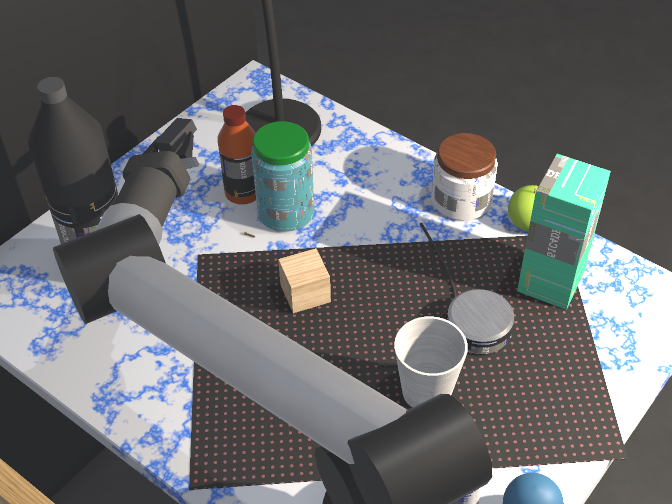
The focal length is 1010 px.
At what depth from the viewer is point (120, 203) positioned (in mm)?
1148

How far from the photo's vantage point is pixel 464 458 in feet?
2.894

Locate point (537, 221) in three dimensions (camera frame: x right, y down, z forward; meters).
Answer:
(0.250, -0.038, 1.243)

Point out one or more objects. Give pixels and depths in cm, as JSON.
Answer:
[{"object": "can", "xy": [482, 320], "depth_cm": 127.6}, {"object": "jar", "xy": [283, 176], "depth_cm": 134.4}, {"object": "box", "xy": [562, 230], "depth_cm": 123.3}, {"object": "bottle", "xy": [236, 156], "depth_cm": 139.9}]

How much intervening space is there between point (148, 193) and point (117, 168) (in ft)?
1.237

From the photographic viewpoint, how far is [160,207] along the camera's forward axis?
117.4 cm

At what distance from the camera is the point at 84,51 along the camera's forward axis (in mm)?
1376

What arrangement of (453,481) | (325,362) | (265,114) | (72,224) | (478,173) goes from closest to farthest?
(453,481), (325,362), (72,224), (478,173), (265,114)

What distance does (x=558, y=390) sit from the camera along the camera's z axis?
1.246m

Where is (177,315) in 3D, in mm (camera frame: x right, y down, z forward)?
(-161, 65, 1028)

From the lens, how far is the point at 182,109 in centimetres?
160.6

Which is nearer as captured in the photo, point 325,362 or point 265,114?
point 325,362

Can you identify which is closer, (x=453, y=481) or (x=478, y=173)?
(x=453, y=481)

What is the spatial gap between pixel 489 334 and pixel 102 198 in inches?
20.23

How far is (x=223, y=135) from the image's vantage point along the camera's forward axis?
1.391 m

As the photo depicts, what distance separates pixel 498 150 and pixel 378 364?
126.3 cm

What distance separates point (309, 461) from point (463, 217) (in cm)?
43.9

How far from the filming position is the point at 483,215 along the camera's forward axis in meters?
1.448
